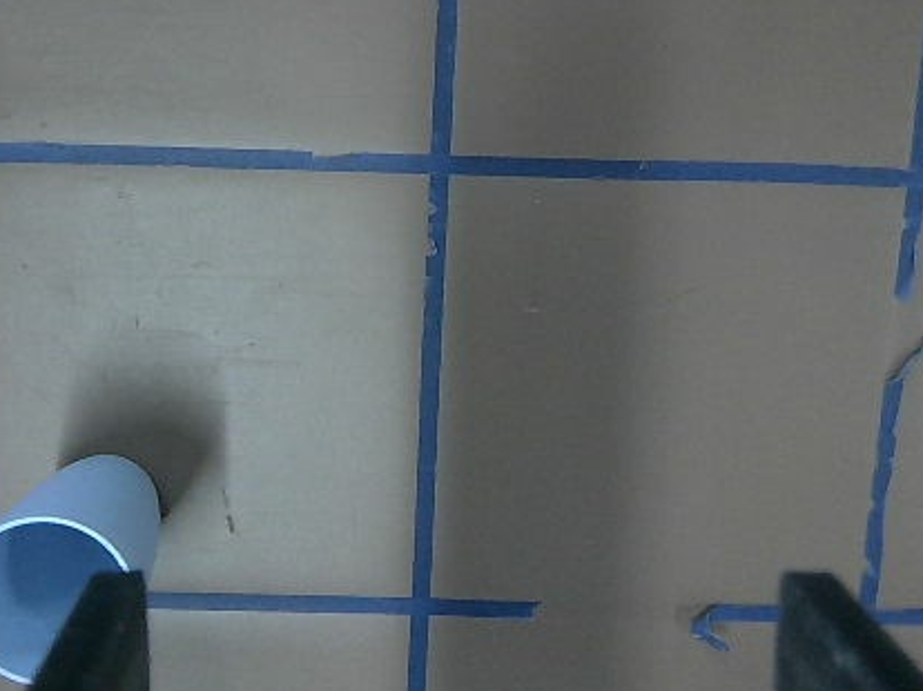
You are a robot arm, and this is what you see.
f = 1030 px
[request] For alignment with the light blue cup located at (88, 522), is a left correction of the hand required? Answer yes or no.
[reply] Yes.
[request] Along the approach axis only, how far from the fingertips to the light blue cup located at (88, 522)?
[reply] 283 mm.
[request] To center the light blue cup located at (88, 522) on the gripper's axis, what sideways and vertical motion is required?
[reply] Left 140 mm, down 105 mm.
